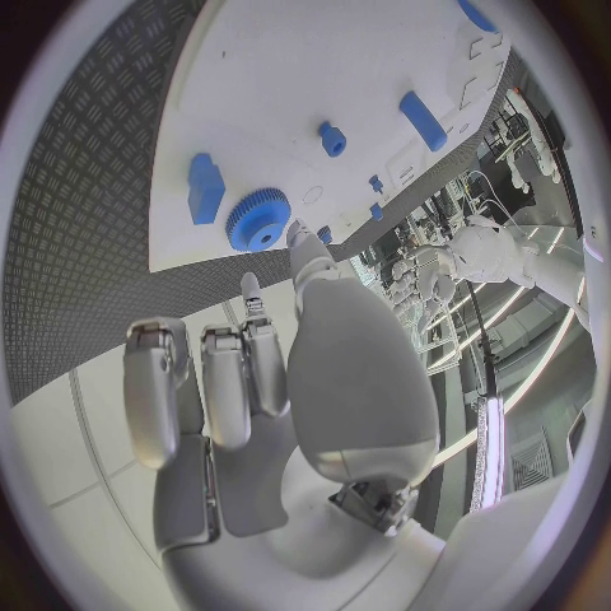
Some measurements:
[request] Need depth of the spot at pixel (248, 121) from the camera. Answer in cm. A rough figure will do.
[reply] That's 7 centimetres.
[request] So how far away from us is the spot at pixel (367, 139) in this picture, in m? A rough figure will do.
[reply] 0.12 metres or so.
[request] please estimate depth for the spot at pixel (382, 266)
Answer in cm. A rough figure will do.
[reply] Roughly 183 centimetres from the viewpoint.
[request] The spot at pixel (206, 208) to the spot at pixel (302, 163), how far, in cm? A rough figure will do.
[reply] 9 centimetres or so.
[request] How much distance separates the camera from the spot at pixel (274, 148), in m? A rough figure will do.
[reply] Maybe 0.09 metres.
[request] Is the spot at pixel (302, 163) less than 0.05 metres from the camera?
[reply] no
